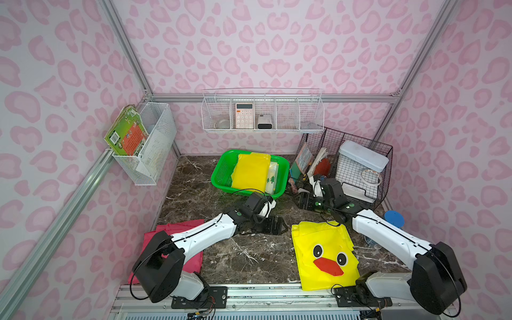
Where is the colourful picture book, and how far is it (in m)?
(304, 158), 1.105 m
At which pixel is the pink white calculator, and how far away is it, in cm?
(244, 112), 95.4 cm
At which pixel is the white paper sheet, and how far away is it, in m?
(151, 161), 0.842 m
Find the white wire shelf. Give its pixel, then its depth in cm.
(234, 110), 94.8 cm
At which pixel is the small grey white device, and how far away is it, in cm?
(264, 121), 94.4 cm
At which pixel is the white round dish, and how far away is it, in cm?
(223, 123), 94.5 cm
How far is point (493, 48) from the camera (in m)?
0.603
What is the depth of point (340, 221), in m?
0.614
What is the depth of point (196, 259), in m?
0.818
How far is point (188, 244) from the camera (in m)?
0.466
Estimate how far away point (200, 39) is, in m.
0.802
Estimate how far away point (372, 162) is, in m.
0.874
